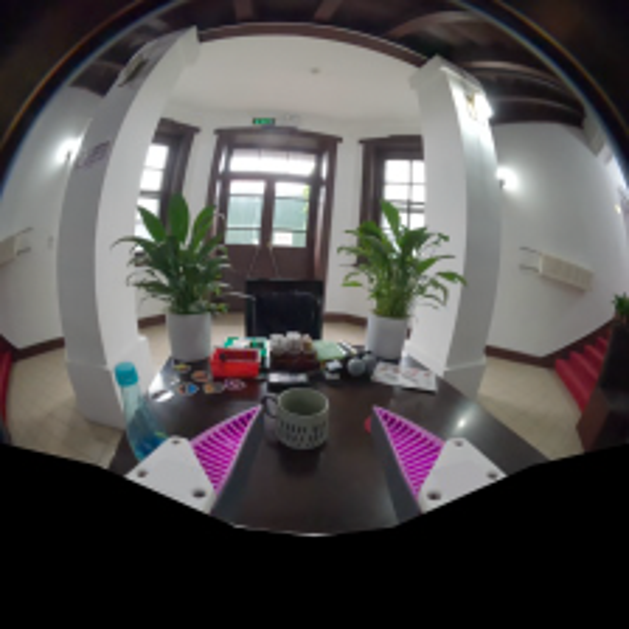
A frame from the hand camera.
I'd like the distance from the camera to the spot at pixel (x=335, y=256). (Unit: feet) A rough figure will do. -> 12
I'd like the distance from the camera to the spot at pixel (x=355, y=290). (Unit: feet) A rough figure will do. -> 12
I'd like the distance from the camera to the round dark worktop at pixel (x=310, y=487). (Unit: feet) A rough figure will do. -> 1
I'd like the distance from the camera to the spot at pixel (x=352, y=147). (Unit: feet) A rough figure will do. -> 10
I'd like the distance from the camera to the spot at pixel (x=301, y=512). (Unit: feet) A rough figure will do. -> 1
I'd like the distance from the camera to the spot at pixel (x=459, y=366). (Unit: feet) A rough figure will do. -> 5
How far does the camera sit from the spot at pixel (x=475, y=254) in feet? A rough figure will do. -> 4
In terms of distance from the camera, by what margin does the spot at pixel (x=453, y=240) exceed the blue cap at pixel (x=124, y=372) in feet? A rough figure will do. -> 4
